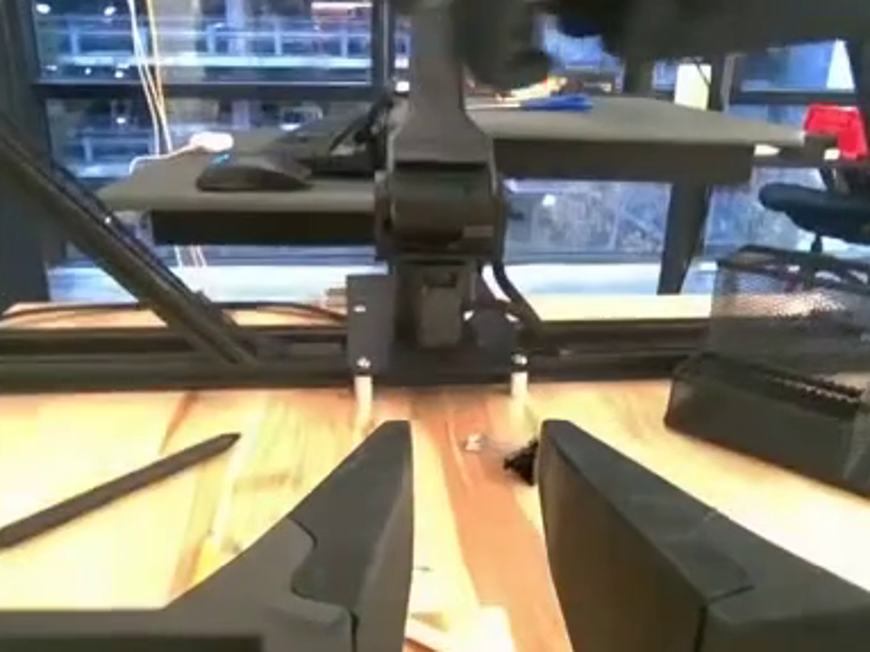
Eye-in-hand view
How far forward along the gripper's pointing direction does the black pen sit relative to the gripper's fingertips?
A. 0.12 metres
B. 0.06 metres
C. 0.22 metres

C

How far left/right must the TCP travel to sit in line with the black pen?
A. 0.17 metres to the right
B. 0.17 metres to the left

B

